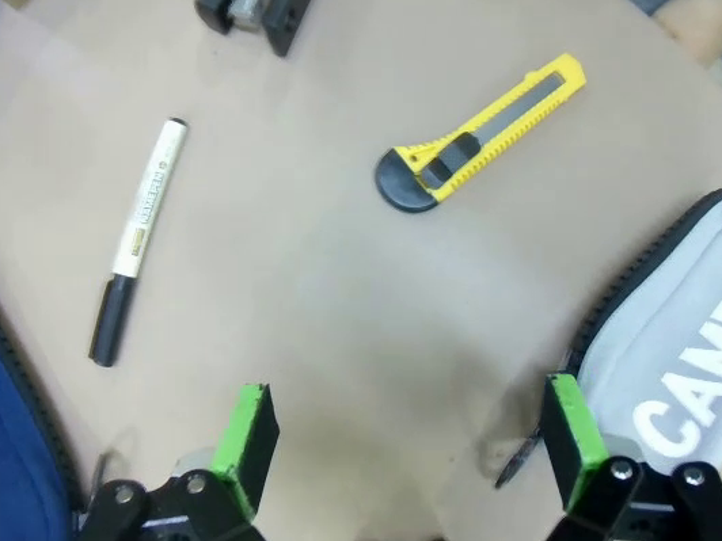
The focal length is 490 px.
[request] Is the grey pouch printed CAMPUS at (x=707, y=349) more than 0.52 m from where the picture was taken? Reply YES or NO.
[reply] NO.
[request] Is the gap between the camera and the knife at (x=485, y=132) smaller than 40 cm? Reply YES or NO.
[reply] YES.
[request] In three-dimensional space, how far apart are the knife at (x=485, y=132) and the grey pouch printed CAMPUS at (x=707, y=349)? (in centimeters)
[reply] 17.1 cm.
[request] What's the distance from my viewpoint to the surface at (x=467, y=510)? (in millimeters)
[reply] 242 mm.
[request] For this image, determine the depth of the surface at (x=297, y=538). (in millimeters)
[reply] 237 mm.
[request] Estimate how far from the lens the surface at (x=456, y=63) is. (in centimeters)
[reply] 26.1 cm.
